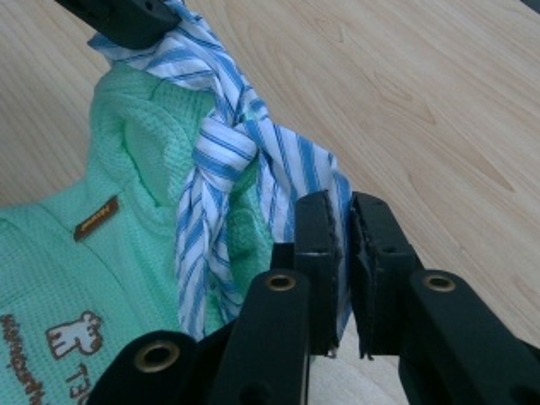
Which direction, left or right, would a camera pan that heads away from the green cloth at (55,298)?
Right
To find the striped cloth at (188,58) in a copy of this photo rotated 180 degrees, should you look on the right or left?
Right
